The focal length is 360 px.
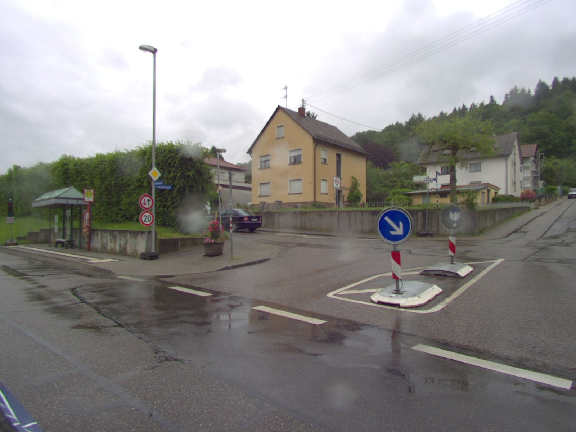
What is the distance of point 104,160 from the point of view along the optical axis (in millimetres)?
20720

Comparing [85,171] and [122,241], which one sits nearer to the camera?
[122,241]

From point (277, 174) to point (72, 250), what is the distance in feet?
65.7

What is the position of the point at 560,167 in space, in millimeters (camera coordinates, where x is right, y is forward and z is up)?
(52783, 69937, 9160)

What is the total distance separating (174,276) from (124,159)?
37.7 feet

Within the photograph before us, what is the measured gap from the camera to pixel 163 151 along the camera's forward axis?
16.4 metres

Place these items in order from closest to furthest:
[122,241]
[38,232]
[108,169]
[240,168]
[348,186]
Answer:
[122,241], [108,169], [38,232], [348,186], [240,168]

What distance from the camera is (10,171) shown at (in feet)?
111

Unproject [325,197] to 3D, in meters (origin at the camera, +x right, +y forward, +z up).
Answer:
(3.47, 33.48, 1.68)

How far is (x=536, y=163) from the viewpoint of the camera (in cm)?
7374

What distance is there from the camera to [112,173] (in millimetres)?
20277

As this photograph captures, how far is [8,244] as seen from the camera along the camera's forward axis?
2245 centimetres

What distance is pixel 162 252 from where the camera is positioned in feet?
47.7

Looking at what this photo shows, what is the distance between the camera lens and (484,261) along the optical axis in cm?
579

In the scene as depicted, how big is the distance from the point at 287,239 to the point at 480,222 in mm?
12752

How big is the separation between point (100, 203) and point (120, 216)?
3.14 metres

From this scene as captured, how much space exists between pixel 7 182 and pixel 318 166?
29623mm

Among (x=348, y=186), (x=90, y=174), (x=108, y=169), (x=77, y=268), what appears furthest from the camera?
(x=348, y=186)

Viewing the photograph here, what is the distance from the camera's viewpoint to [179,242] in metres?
15.1

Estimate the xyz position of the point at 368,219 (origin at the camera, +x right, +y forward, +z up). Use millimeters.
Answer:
(4455, 19837, -160)

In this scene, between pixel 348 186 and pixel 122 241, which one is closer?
pixel 122 241

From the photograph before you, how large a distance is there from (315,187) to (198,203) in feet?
57.1

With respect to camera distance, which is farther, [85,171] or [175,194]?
[85,171]
